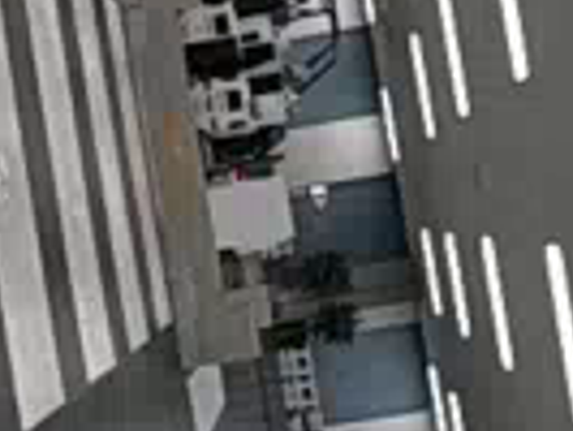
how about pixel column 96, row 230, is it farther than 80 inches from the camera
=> yes
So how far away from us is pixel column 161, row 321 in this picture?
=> 6.108 metres
